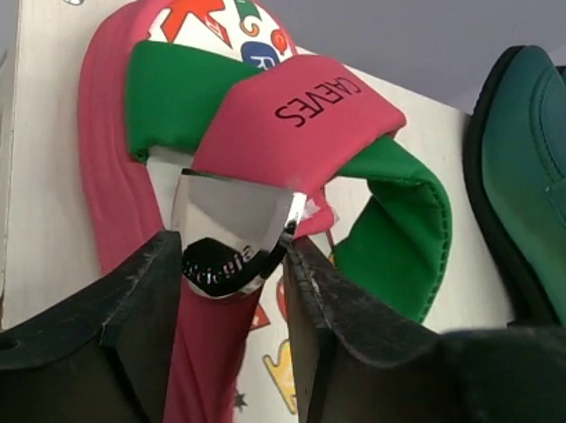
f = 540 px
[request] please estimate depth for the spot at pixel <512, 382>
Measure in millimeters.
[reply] roughly 33 millimeters
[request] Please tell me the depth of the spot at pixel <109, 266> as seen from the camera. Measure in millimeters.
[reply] roughly 176 millimeters
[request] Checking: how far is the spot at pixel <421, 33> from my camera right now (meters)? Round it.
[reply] roughly 0.59 meters
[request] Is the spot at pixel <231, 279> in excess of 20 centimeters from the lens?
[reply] no
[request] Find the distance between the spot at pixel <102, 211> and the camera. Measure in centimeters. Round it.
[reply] roughly 18 centimeters
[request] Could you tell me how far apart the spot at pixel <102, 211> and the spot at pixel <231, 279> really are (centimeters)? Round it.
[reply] roughly 6 centimeters
